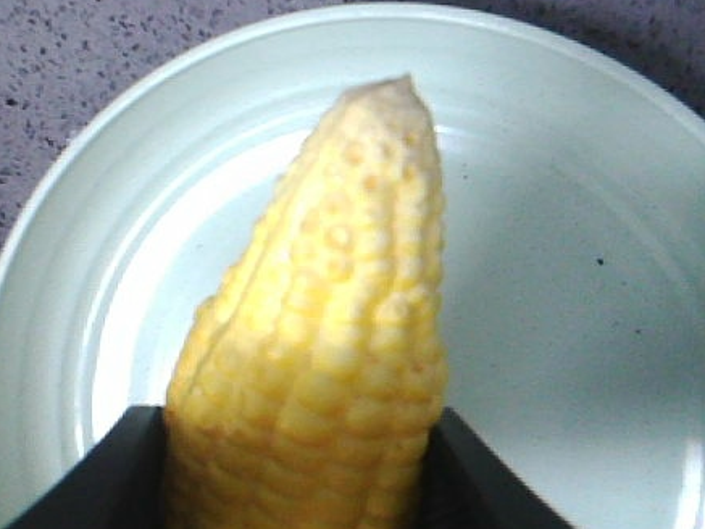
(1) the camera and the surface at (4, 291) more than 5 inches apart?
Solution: Yep
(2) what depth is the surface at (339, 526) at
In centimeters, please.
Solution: 10.4 centimeters
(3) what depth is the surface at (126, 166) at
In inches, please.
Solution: 7.8 inches
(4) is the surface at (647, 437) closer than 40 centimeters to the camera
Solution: Yep
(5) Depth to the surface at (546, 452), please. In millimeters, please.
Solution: 188 millimeters
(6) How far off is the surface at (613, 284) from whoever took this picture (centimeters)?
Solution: 17.9 centimeters
